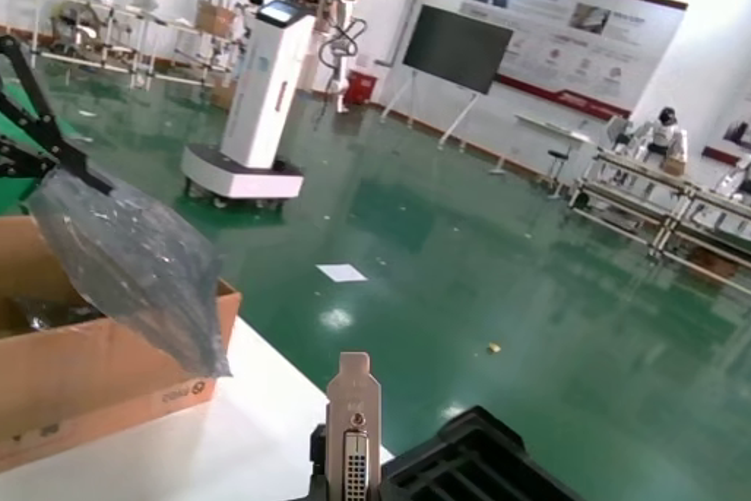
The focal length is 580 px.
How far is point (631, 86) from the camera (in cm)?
606.9
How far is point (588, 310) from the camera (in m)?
3.854
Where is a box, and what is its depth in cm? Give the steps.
Position in the image: (215, 19)
Edge pixels: (196, 13), (231, 25)
Size in pixels = sqrt((231 - 196)^2 + (25 - 13)^2) = 37 px
Actual size: about 37.1 cm
Distance = focal length * actual size / size in pixels = 580 * 37.1 / 37 = 581.6 cm
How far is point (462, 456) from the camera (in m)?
0.595
